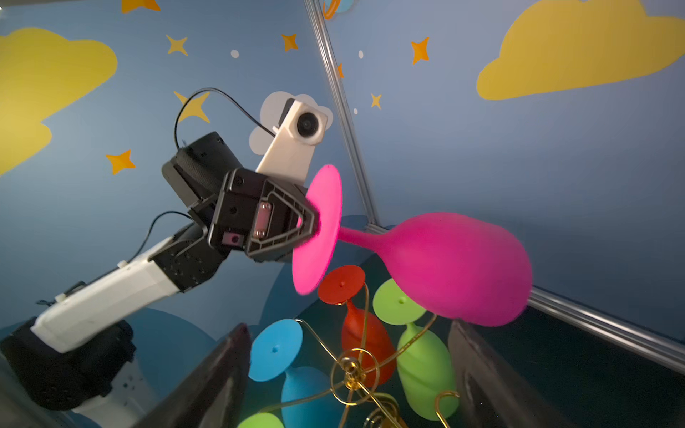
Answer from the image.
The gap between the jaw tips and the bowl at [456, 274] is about 0.105 meters.
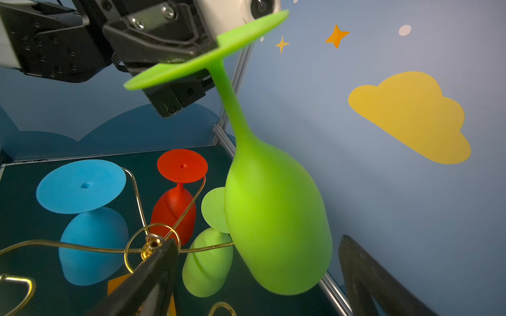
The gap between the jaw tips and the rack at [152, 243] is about 0.170 meters.
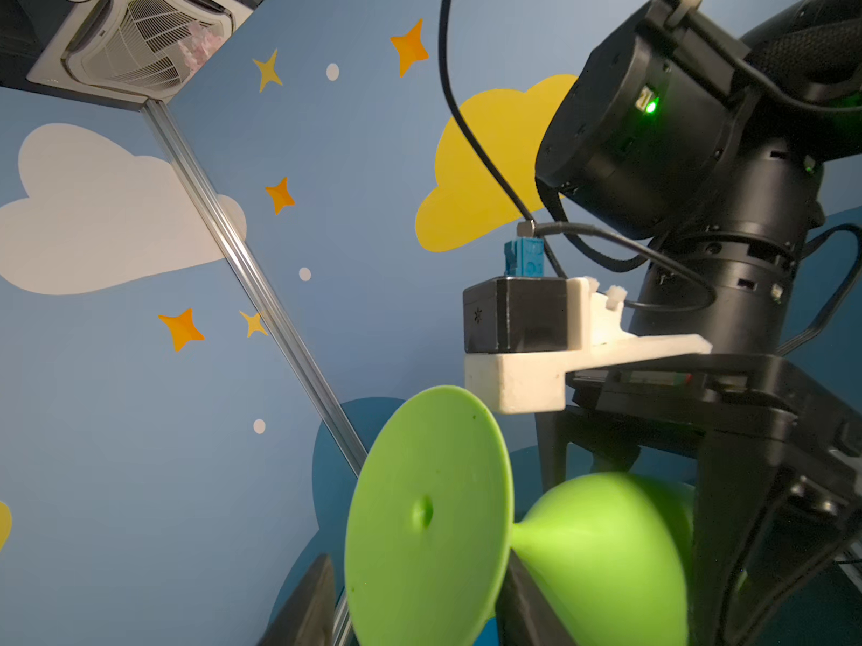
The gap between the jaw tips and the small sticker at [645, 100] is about 0.167 meters.
